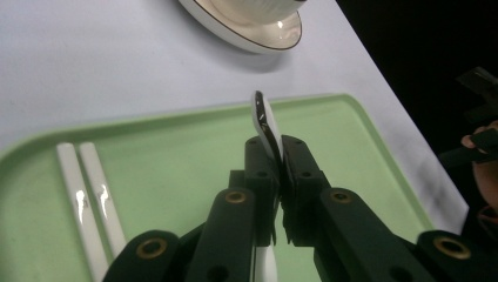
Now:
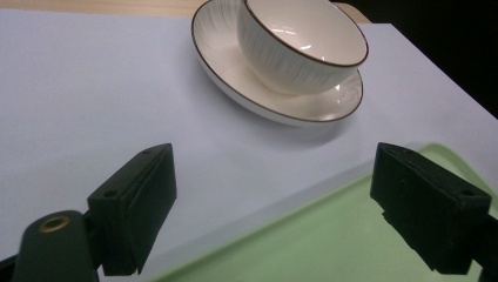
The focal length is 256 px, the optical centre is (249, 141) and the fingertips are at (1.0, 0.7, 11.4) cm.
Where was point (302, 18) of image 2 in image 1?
out of view
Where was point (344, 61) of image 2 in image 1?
out of view
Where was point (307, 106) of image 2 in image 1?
[252, 36]
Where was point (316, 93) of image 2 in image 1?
[262, 23]
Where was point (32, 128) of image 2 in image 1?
out of view
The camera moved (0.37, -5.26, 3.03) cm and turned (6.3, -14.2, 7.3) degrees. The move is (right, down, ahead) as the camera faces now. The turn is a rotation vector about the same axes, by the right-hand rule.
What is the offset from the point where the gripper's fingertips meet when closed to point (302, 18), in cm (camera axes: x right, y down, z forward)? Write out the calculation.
Same point in image 1: out of view, so can't triangulate
Depth by eye ≈ 25.2 cm
Right of the camera = (x − centre x) × depth ÷ focal length = (302 − 249) × 25.2 ÷ 256 = 5.2 cm
Down from the camera = (y − centre y) × depth ÷ focal length = (18 − 141) × 25.2 ÷ 256 = -12.1 cm
From the fingertips = (right, down, depth) − fingertips = (5.2, -12.1, 25.2) − (1.0, 0.7, 11.4) = (4.2, -12.8, 13.8) cm
Is that point where the fingertips would close? no
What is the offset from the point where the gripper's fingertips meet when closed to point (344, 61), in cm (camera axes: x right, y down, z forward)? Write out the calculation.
Same point in image 1: out of view, so can't triangulate
Depth by eye ≈ 22.8 cm
Right of the camera = (x − centre x) × depth ÷ focal length = (344 − 249) × 22.8 ÷ 256 = 8.5 cm
Down from the camera = (y − centre y) × depth ÷ focal length = (61 − 141) × 22.8 ÷ 256 = -7.1 cm
From the fingertips = (right, down, depth) − fingertips = (8.5, -7.1, 22.8) − (1.0, 0.7, 11.4) = (7.5, -7.8, 11.4) cm
Is that point where the fingertips would close? no
